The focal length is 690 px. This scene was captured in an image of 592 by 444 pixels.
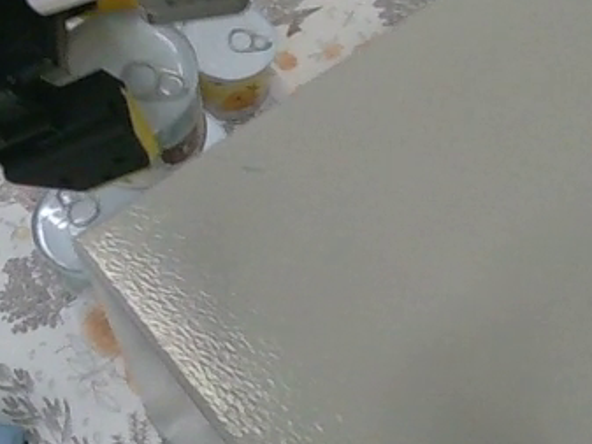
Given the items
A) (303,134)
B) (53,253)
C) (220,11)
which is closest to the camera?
(303,134)

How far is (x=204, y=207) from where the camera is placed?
0.516ft

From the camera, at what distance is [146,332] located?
14.6cm

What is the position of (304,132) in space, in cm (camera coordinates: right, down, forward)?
(0.2, -2.2, 16.9)

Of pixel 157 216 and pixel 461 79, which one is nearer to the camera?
pixel 157 216

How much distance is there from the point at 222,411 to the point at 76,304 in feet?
1.24

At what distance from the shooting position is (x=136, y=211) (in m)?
0.15

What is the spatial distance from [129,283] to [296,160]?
0.159ft

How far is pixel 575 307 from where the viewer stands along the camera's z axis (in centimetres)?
16.2

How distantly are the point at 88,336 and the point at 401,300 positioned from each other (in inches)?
14.72

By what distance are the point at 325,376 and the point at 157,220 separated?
0.165 ft

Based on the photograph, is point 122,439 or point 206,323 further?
point 122,439

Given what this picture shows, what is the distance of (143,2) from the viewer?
243 mm

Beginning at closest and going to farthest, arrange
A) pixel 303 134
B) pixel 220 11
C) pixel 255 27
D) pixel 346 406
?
1. pixel 346 406
2. pixel 303 134
3. pixel 220 11
4. pixel 255 27

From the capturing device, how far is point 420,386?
0.15 m

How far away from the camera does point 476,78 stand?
18.3cm

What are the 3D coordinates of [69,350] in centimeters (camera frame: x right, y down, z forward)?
(-15.6, 8.8, 47.9)

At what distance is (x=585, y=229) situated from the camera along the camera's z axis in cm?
17.1

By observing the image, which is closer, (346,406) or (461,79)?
(346,406)

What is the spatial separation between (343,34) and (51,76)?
404mm

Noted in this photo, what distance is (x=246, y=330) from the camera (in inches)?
5.85

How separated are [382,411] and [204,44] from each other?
0.42 meters

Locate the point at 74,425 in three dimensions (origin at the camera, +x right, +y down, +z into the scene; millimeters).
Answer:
(-147, 135, 463)
